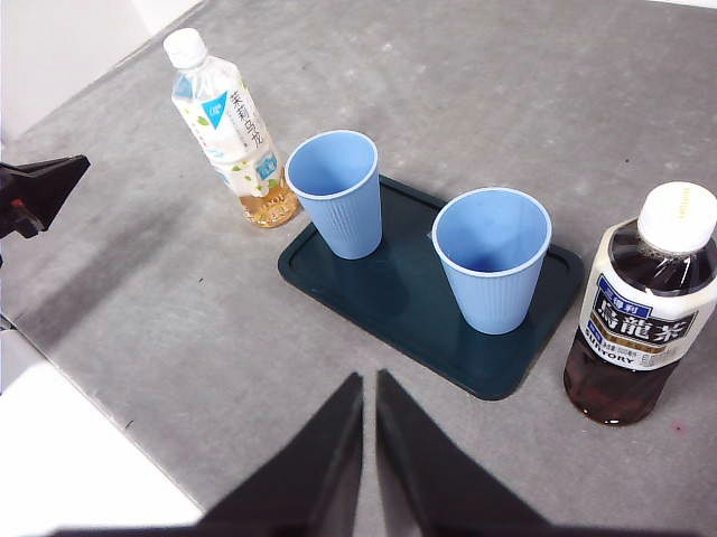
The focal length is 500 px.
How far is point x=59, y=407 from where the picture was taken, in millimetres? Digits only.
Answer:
480
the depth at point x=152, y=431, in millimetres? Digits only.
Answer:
447
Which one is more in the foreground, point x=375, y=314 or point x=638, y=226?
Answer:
point x=638, y=226
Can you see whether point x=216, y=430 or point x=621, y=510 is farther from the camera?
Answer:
point x=216, y=430
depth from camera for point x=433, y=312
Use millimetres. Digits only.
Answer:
455
